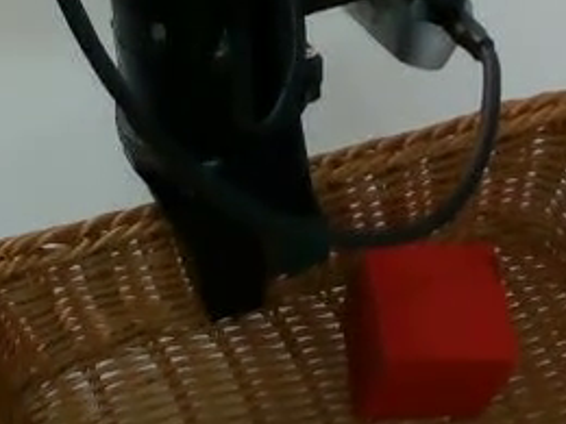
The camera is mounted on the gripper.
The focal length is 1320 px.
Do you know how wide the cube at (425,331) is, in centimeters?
6.1 centimeters.
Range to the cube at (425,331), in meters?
0.473 meters.
